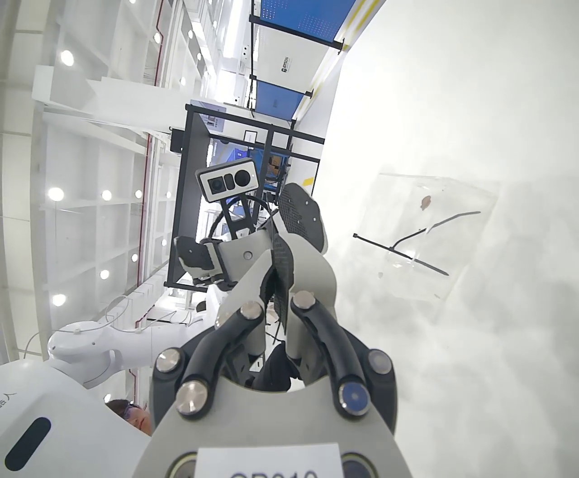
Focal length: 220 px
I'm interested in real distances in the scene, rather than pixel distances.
Measured point to point, the point at (474, 257) and the point at (126, 250) are 428.2 cm apart.
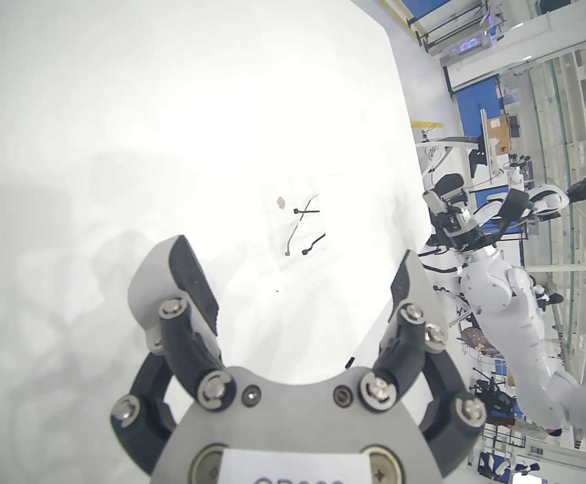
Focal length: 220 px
Measured point to point, the point at (181, 233) and the point at (343, 202) are 24.1 cm apart.
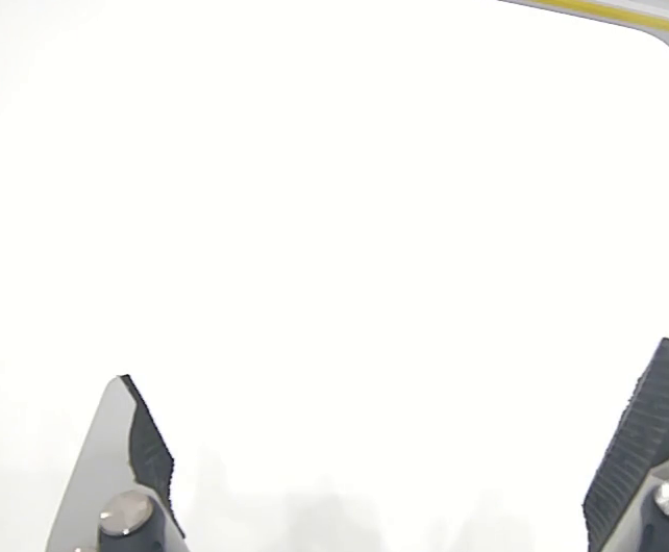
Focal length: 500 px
Measured point to point, the point at (18, 21) and the point at (652, 536) are 43.8 cm apart.
